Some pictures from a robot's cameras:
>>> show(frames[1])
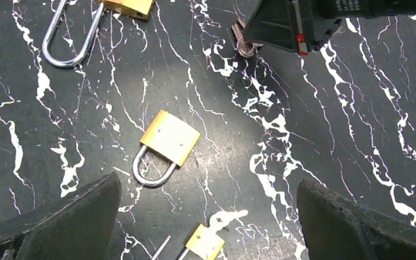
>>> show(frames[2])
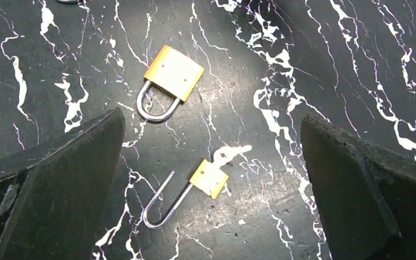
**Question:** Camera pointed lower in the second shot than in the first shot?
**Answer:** yes

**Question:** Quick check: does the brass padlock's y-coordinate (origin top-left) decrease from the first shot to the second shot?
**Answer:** yes

